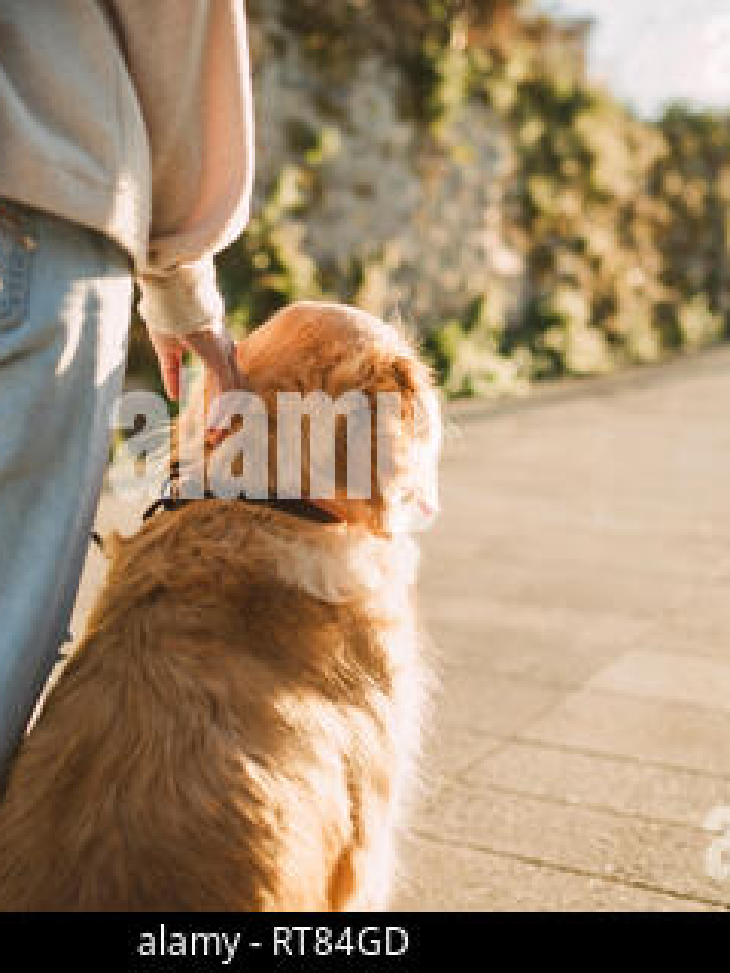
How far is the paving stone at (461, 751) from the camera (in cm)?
324.6
